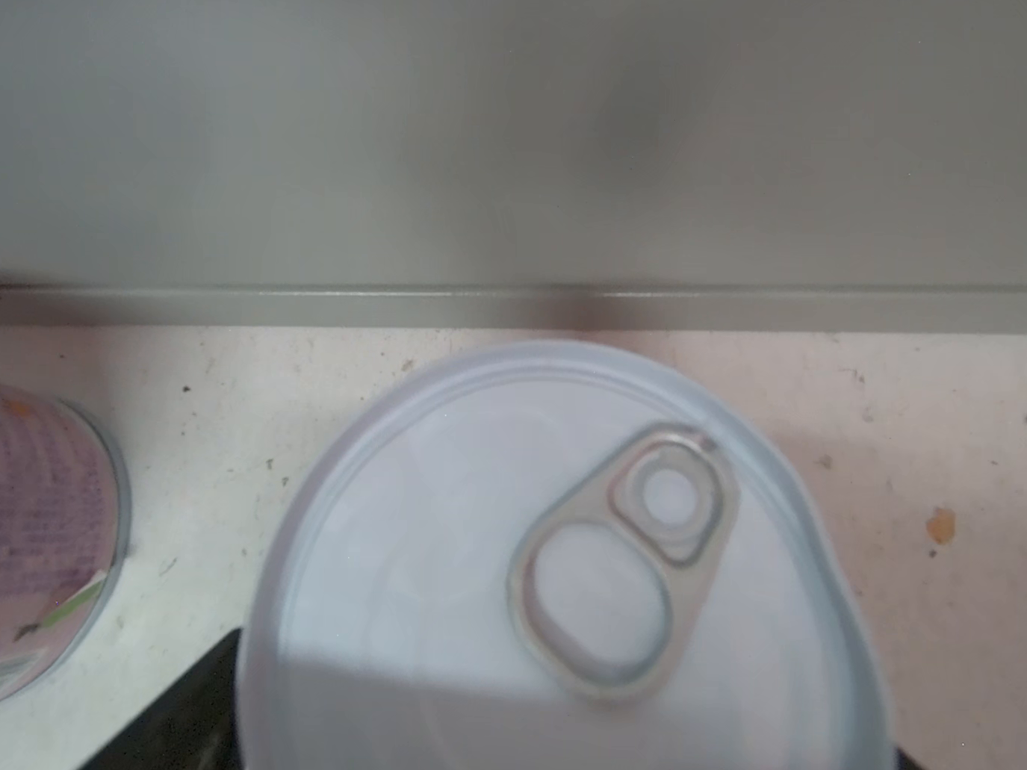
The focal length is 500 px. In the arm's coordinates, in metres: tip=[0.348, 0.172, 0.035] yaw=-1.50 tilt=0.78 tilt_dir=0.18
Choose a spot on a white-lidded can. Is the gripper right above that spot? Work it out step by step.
White-lidded can: at (552, 623)
Where the gripper would land: (480, 655)
Offset right in the picture ≈ 0.014 m
Offset up in the picture ≈ 0.010 m
Picture right, in the arm's axes = (cos(yaw), sin(yaw)) = (cos(-1.50), sin(-1.50)) = (0.071, -0.997)
Picture up, in the arm's axes = (-sin(yaw), cos(yaw)) = (0.997, 0.071)
Move = offset right * picture right + offset up * picture up = 0.014 * (0.071, -0.997) + 0.010 * (0.997, 0.071) = (0.011, -0.013) m
New position = tip + move = (0.348, 0.172) + (0.011, -0.013) = (0.359, 0.159) m
Distance to move = sqrt(0.011^2 + (-0.013)^2) = 0.017 m
Lined up (within 0.02 m)? 0.017 < 0.02, so yes
